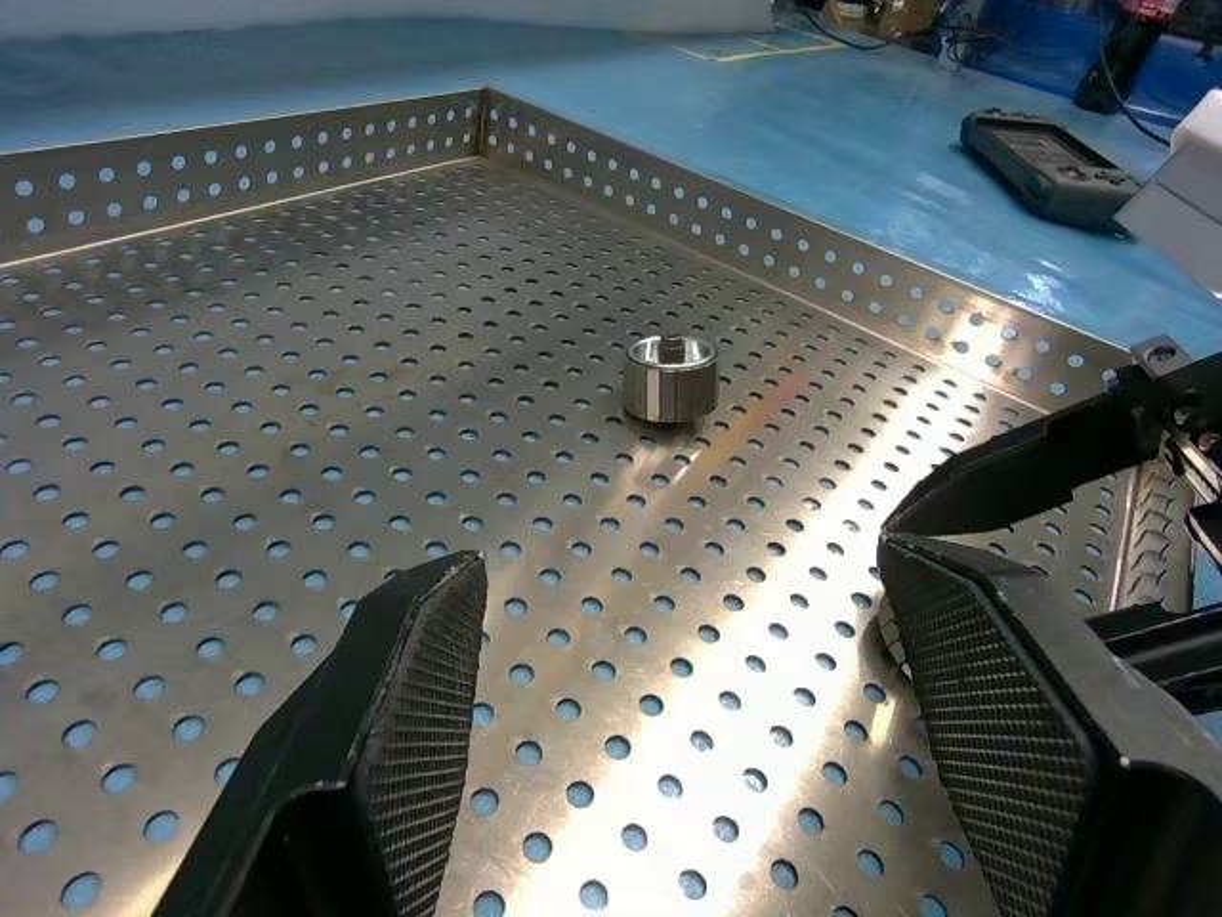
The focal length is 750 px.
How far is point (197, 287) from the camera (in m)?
0.29
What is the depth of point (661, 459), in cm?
26.0
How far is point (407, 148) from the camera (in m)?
0.40
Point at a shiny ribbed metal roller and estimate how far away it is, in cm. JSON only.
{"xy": [673, 367], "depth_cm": 25.9}
